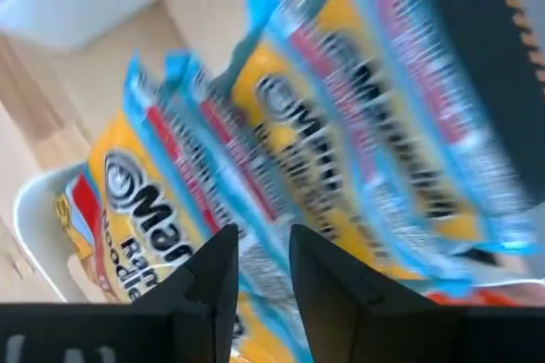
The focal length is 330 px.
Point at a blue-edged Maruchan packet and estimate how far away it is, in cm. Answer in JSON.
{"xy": [193, 160], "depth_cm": 11.7}
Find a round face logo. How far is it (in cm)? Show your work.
Position in the image: (123, 172)
Opposite edges: (123, 152), (125, 211)
Apparent size = sqrt((125 - 123)**2 + (211 - 152)**2) = 59 px
Actual size ~ 2.1 cm
Distance from the camera = focal length * actual size / apparent size = 330 * 2.1 / 59 = 11.7 cm
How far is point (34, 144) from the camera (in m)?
0.23
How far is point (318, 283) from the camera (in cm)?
7.8
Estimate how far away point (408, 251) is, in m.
0.13
